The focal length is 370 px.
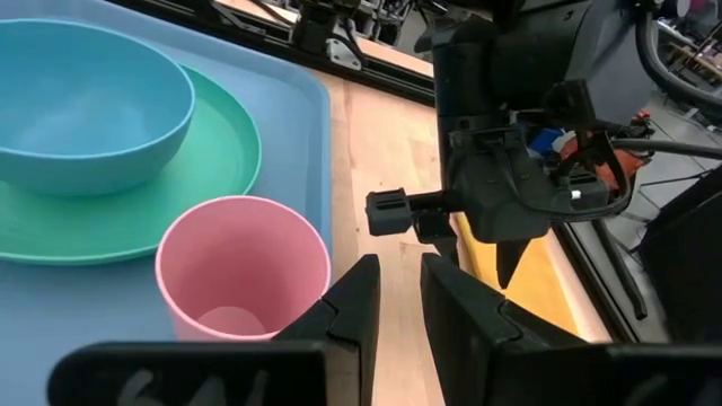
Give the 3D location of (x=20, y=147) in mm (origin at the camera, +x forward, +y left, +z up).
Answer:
(259, 246, 41)

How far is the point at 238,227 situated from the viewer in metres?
0.212

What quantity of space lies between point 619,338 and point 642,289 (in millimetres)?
2153

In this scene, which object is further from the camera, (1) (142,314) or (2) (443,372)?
(1) (142,314)

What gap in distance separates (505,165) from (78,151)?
1.041ft

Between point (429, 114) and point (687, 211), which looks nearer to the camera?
point (429, 114)

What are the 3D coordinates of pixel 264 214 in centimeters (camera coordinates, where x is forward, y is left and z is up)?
(21.0, 5.6, -0.6)

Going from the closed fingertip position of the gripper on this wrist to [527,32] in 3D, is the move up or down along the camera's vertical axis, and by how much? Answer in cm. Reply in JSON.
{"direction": "up", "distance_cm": 11.5}

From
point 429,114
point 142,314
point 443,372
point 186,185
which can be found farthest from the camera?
point 429,114

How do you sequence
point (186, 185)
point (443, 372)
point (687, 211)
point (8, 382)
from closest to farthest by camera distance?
1. point (443, 372)
2. point (8, 382)
3. point (186, 185)
4. point (687, 211)

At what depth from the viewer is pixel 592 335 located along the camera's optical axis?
0.396 meters

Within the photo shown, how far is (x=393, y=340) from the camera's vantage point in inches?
11.88

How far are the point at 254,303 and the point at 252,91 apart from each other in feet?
0.970

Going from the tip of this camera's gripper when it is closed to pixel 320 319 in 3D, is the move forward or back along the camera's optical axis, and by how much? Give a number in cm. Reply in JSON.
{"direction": "back", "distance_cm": 4.4}

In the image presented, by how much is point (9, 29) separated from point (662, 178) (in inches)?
163.23

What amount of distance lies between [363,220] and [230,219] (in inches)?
7.55

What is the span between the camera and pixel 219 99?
37.6 centimetres

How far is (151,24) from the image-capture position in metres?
0.436

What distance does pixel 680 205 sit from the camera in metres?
2.341

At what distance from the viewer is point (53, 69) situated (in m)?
0.277

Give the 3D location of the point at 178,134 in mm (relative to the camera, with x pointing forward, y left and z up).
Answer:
(255, 129, 49)

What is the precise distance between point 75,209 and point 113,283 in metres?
0.065

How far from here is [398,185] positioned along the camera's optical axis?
0.443 m

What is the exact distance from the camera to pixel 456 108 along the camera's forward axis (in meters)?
0.255

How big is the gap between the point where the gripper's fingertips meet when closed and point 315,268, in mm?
104

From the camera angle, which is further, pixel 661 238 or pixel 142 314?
pixel 661 238

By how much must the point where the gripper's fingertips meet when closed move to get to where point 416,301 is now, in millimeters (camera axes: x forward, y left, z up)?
(229, -40, -71)
